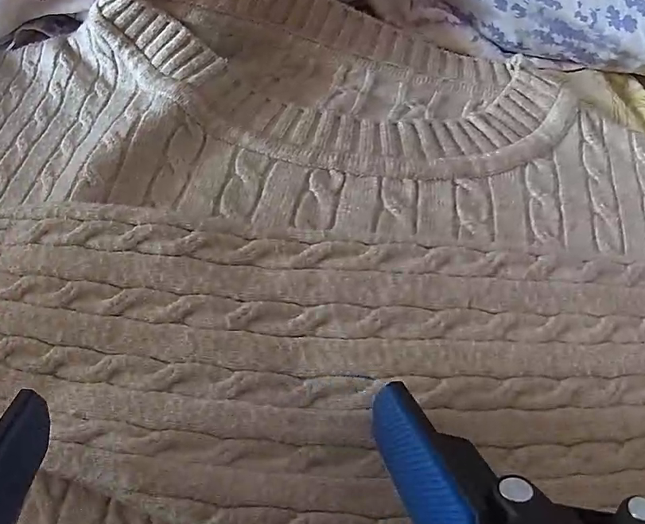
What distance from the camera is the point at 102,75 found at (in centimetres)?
20.2

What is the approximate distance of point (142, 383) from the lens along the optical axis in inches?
5.21

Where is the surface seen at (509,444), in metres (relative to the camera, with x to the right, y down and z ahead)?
(0.053, 0.048, 0.120)

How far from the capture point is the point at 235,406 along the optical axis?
13.1 cm

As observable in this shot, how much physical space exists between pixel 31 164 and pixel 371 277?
14.6 cm

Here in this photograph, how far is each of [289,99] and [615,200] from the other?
141mm

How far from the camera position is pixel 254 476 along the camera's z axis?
0.12m

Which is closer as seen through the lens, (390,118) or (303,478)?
(303,478)

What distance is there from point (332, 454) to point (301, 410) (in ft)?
0.05

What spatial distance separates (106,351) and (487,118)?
0.559 feet

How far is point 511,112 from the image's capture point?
0.636 ft

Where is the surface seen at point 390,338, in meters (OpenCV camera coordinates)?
(0.021, 0.022, 0.144)

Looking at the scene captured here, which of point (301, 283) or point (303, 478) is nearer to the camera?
point (303, 478)

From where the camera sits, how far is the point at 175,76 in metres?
0.18

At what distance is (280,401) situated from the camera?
133mm

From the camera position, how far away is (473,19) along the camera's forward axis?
0.729ft

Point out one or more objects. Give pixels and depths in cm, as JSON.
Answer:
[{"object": "ribbed round collar", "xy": [372, 118], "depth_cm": 19.2}]

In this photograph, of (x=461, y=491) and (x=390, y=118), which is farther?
(x=390, y=118)
